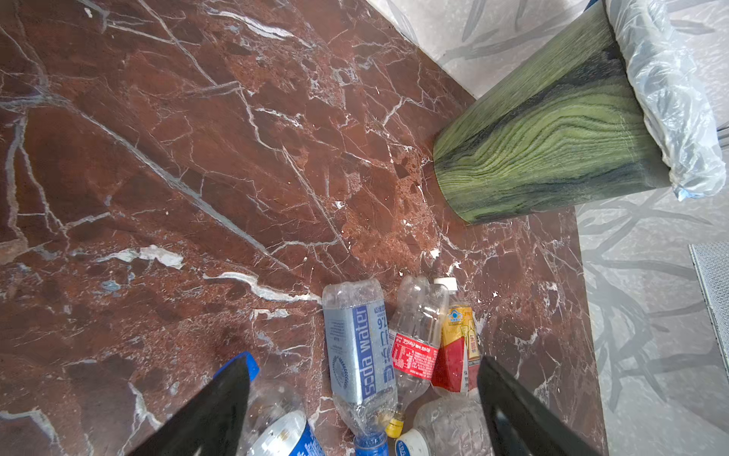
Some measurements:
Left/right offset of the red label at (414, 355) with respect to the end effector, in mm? It's 57 millimetres to the right.
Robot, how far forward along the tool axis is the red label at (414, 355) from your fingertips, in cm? Estimated 12.4 centimetres.
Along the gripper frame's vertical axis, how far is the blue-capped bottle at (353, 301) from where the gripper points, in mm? Move 81 millimetres down.
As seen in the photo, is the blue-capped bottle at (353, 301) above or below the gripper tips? In the photo, the blue-capped bottle at (353, 301) is above the gripper tips.
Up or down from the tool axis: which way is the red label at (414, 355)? It's down.
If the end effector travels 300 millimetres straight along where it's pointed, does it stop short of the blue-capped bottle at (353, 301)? nope
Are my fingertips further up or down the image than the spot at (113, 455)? In the image, the fingertips appear further up.
